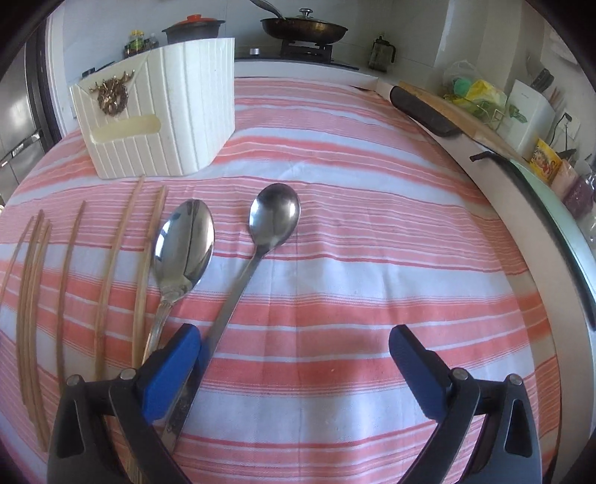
distance from camera to the larger spoon located at column 184, row 248 (cm):
12
camera depth of the cutting board located at column 447, row 108 (cm):
28
line length the cutting board located at column 447, row 108 to the spot at column 452, row 293 (cm):
37
the spot at column 195, row 78 distance from the larger spoon located at column 184, row 248 (cm):
13
estimated 3D distance, the long-handled spoon located at column 274, row 220 to the spot at column 169, row 94 (cm):
13
